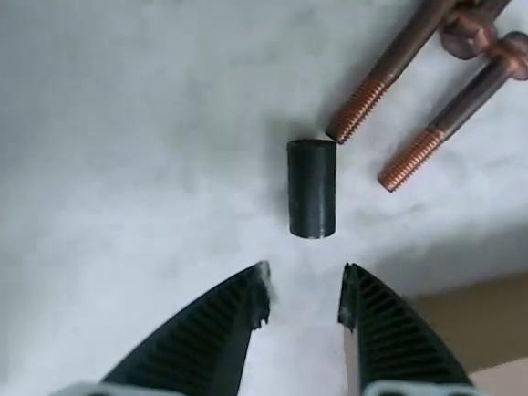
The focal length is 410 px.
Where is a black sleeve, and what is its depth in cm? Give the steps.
Position in the image: (313, 188)
Endpoints: (310, 238), (312, 140)
Size in the image = sqrt((312 - 310)^2 + (238 - 140)^2) = 98 px
Actual size ≈ 3.7 cm
Distance = focal length * actual size / size in the image = 410 * 3.7 / 98 = 15.5 cm
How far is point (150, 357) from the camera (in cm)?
8.9
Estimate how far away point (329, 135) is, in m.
0.160
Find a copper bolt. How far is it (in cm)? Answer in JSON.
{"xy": [399, 67], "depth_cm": 15.6}
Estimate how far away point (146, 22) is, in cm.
13.9
